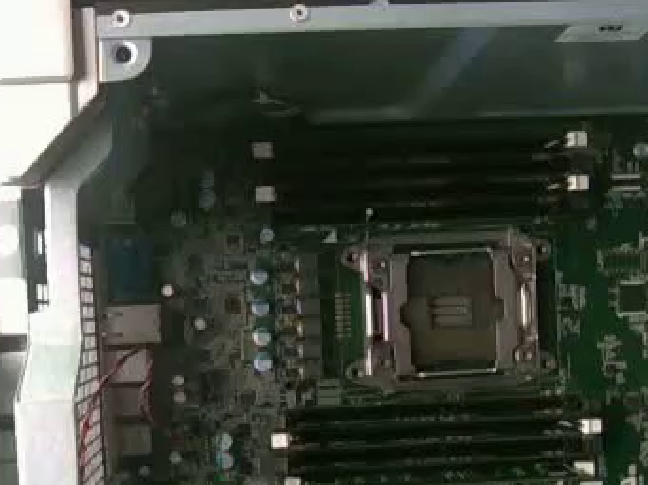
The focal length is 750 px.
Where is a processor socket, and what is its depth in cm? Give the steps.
Pixel: (450, 300)
Edge pixels: (365, 314), (535, 306)
Size in pixels = sqrt((535 - 365)**2 + (314 - 306)**2) = 170 px
Actual size ~ 8.3 cm
Distance = focal length * actual size / size in pixels = 750 * 8.3 / 170 = 36.6 cm
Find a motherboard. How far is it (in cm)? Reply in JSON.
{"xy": [415, 362], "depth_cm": 35.9}
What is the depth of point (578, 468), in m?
0.352
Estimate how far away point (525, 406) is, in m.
0.361
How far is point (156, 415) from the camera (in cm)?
35.2
